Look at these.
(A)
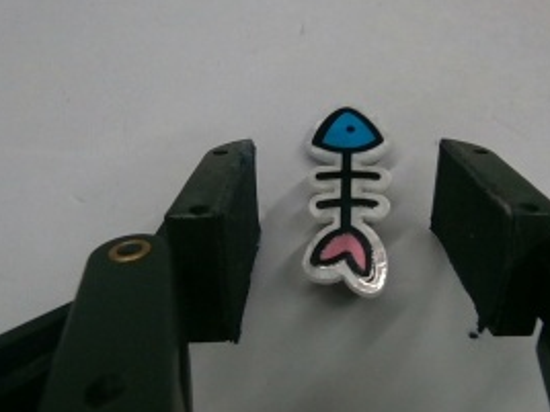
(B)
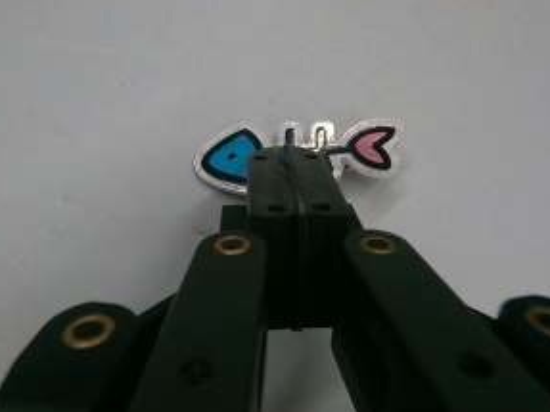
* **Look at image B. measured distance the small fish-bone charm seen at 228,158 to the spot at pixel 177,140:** 0.016 metres
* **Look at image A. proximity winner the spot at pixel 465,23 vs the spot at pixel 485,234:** the spot at pixel 485,234
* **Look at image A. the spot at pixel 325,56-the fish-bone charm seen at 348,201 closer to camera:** the fish-bone charm seen at 348,201
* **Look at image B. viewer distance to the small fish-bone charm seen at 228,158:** 0.117 metres
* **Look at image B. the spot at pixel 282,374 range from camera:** 0.094 metres
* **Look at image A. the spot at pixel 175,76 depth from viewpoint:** 0.132 metres
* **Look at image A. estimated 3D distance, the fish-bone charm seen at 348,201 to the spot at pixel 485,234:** 0.037 metres
